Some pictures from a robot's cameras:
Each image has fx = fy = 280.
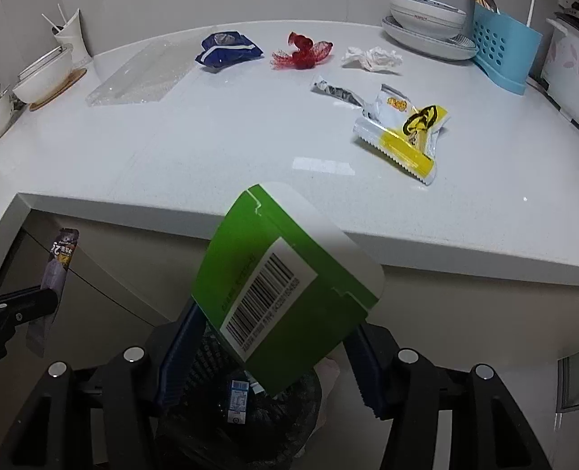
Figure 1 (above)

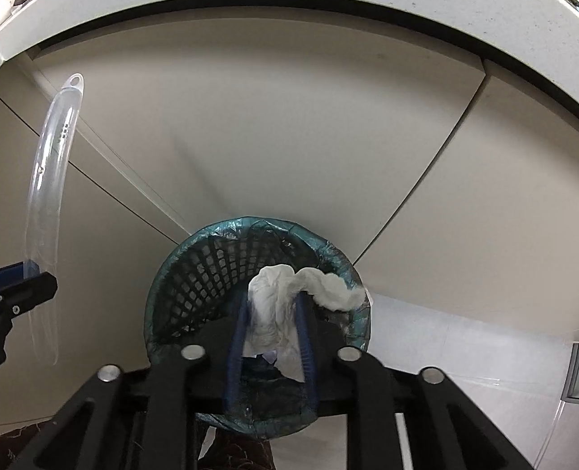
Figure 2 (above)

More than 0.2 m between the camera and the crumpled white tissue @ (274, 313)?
nope
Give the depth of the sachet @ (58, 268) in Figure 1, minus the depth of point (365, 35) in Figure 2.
0.052 m
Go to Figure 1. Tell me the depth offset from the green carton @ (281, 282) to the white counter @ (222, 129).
about 0.172 m
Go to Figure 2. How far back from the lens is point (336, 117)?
about 0.168 m
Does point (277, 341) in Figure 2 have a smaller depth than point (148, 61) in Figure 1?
yep
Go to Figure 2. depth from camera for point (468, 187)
about 0.179 m
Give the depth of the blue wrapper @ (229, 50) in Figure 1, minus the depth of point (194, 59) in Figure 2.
0.170 m
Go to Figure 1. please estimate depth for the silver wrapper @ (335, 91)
about 0.260 m
